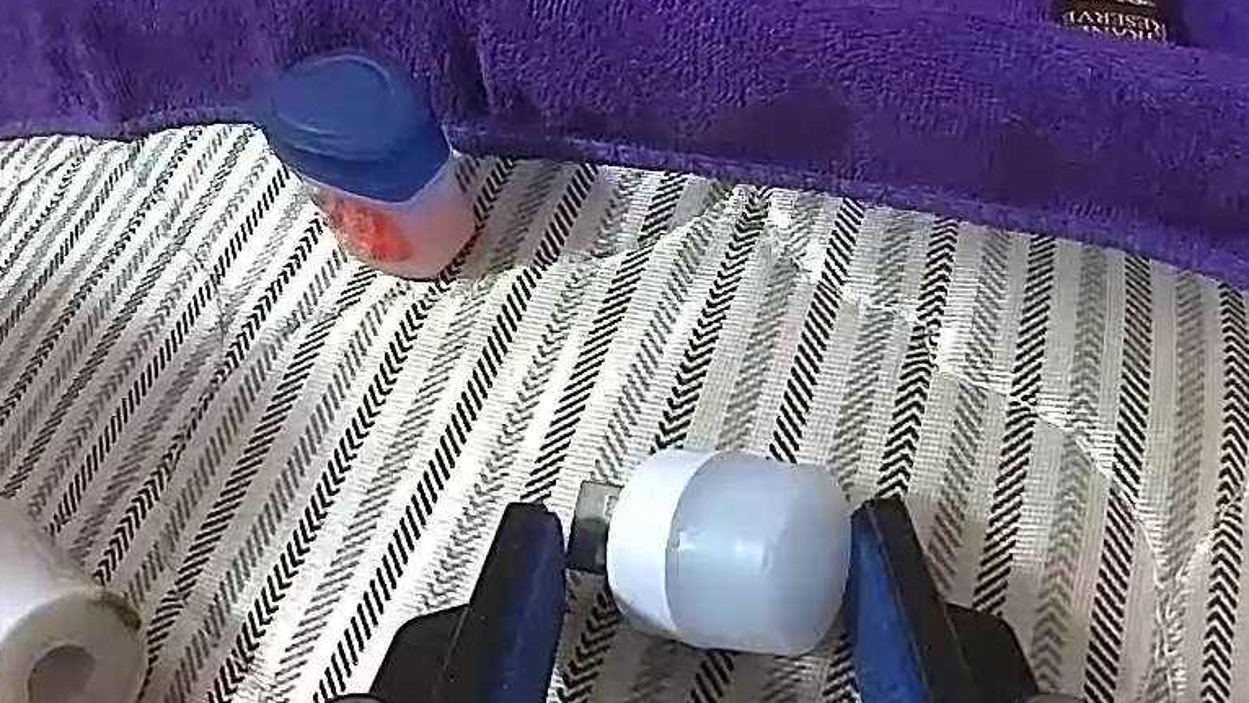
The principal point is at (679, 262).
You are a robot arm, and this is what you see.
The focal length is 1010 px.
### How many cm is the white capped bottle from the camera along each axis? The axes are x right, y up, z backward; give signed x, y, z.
(0.3, -3.0, -10.7)

